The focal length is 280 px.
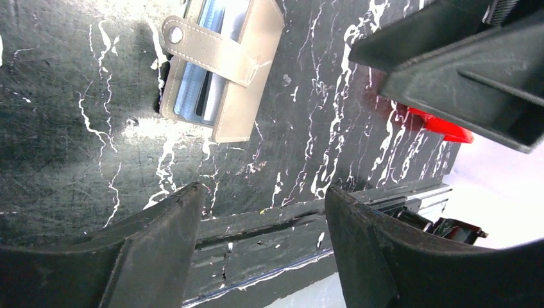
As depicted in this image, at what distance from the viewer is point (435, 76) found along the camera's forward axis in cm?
13.5

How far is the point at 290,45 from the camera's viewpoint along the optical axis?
0.857ft

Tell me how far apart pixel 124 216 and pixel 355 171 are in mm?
311

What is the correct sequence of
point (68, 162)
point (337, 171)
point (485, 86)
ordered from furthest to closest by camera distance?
point (337, 171), point (68, 162), point (485, 86)

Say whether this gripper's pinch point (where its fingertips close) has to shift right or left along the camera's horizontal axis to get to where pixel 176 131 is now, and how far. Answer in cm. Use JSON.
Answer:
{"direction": "left", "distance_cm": 6.9}

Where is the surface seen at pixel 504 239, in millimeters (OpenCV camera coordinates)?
(566, 196, 652)

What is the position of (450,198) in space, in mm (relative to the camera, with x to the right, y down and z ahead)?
(493, 113, 738)

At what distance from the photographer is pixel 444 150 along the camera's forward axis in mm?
619

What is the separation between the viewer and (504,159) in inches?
24.91

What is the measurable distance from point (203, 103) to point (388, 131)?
12.83 inches

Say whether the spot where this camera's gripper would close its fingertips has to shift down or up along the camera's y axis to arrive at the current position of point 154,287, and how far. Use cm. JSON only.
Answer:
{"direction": "down", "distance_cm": 2.5}

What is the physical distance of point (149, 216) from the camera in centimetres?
9.6

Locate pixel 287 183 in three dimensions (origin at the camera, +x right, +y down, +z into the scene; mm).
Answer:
(24, 31, 325)

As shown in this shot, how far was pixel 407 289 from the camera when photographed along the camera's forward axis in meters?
0.065

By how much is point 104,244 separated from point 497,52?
17.4 cm

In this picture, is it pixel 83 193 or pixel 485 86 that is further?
pixel 83 193

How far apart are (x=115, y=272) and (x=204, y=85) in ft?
0.521

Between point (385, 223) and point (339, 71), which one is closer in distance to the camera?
point (385, 223)

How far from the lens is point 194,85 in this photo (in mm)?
200

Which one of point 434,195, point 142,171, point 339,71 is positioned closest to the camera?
point 142,171

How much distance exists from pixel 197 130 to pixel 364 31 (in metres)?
0.226

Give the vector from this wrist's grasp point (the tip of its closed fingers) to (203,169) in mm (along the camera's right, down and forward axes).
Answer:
(-54, -6, 99)

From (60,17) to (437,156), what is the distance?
666 millimetres

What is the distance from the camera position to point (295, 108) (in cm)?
29.2

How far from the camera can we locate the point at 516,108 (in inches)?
5.63

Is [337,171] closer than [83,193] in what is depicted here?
No

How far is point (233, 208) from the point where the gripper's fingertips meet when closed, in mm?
145
